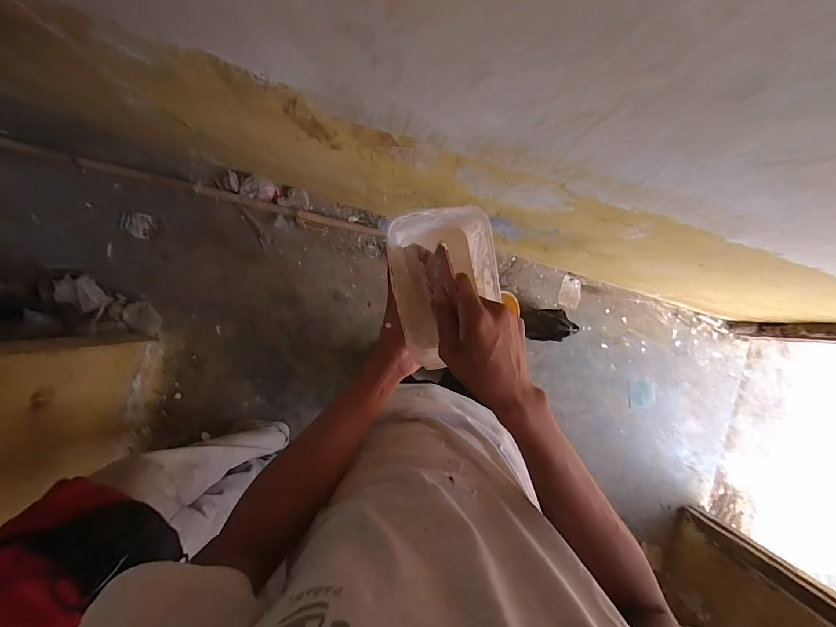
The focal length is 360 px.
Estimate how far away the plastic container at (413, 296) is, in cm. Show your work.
Edges: (442, 208), (442, 369)
Physical span: about 18.6 cm
Apparent span = 369 - 208 = 161 px
Depth = focal length * physical span / apparent span = 360 * 18.6 / 161 = 41.6 cm
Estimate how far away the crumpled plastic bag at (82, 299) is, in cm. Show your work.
Edges: (53, 281), (109, 304)
Physical span: about 22.2 cm
Apparent span = sqrt((109 - 53)^2 + (304 - 281)^2) = 61 px
Depth = focal length * physical span / apparent span = 360 * 22.2 / 61 = 131.0 cm
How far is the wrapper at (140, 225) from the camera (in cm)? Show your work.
Edges: (119, 225), (156, 225)
Physical span: about 14.4 cm
Apparent span = 156 - 119 = 37 px
Depth = focal length * physical span / apparent span = 360 * 14.4 / 37 = 140.1 cm
